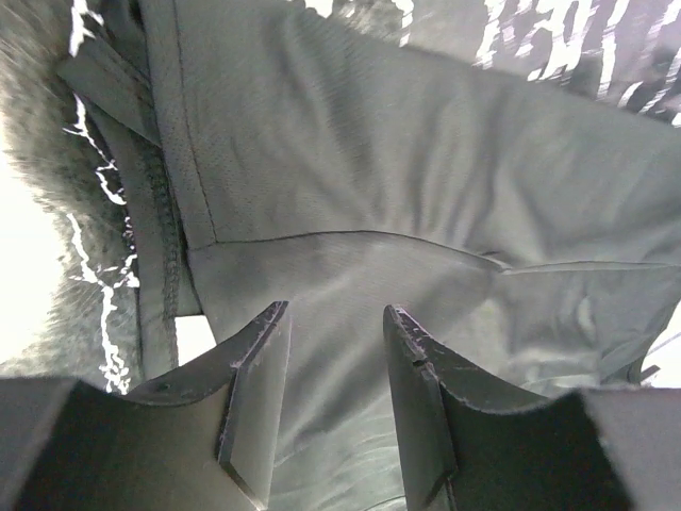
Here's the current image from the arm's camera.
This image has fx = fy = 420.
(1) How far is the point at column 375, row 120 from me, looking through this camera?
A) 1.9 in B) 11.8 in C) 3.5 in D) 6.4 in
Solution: D
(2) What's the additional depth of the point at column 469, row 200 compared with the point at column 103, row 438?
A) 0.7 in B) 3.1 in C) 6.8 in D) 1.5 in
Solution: C
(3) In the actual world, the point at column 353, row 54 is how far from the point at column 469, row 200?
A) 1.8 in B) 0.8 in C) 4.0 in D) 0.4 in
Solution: C
